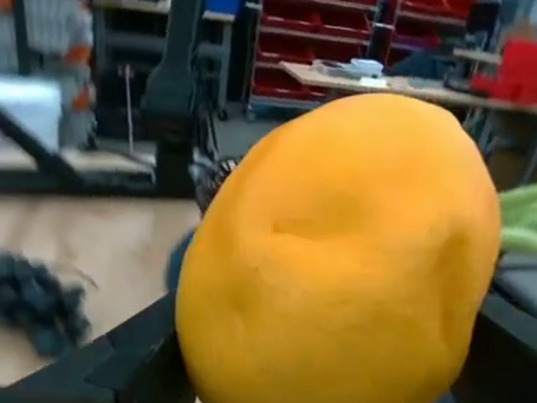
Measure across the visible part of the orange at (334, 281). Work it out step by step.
Real span ≈ 5.2 cm
Edge pixels: (194, 237), (473, 326)
Span in pixels = √((473 - 194)² + (326 - 237)²) = 293 px
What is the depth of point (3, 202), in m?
0.575
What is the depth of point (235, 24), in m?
3.589
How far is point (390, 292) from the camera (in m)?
0.068
